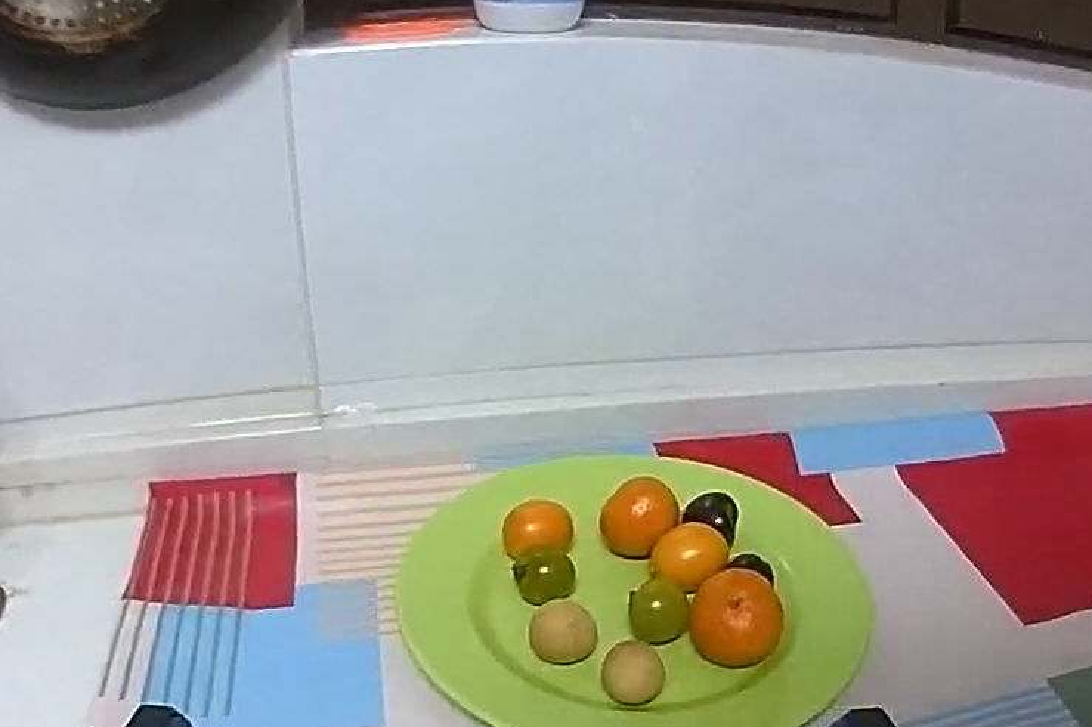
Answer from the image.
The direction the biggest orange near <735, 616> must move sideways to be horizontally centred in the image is left.
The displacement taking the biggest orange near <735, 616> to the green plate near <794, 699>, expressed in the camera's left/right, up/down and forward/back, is 22 millimetres to the right, 32 millimetres down and 18 millimetres back.
